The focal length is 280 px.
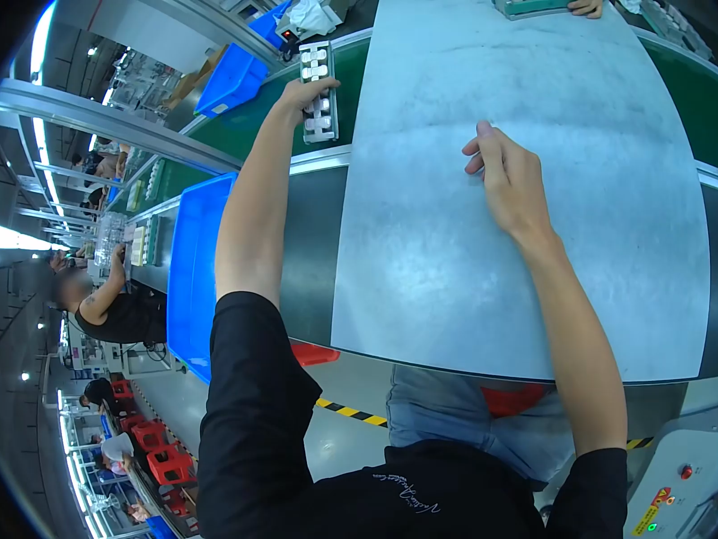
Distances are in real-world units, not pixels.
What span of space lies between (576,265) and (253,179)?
0.38 meters

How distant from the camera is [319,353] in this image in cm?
129.6

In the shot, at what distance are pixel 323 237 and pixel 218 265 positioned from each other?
8.99 inches

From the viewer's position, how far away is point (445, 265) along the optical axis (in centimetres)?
32.0

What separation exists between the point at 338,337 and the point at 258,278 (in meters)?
0.18

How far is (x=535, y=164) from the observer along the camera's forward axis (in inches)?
8.68

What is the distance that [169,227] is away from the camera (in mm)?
890

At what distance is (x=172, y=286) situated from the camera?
606mm

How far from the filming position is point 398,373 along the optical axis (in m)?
0.53

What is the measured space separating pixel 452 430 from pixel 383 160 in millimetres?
479

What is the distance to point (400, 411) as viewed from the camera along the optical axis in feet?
1.64

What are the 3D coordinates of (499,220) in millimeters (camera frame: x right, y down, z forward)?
(136, -48, 240)

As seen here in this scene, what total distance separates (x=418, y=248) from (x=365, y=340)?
141 mm

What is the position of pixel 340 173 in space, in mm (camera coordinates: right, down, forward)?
(-34, -167, 460)

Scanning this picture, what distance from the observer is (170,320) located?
0.60 m

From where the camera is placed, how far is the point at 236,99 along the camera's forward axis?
24.85 inches

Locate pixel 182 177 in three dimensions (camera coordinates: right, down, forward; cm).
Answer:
(-96.7, -48.9, 121.0)

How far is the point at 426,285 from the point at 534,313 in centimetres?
13.5
